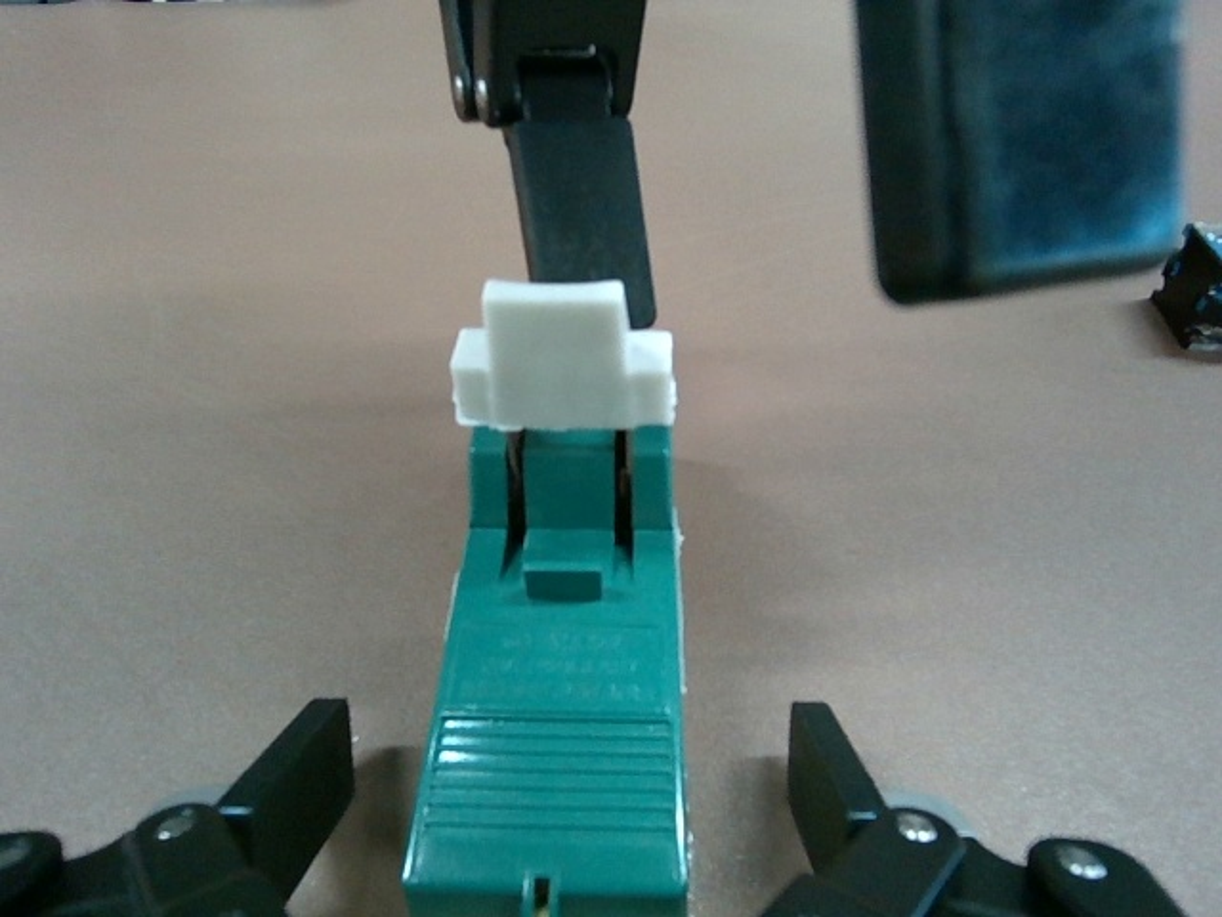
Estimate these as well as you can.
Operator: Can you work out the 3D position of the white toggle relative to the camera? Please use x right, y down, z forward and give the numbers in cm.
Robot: -1.0, -1.8, 13.0
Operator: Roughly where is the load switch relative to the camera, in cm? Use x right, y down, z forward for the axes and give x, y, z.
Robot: -1.0, 4.1, 12.4
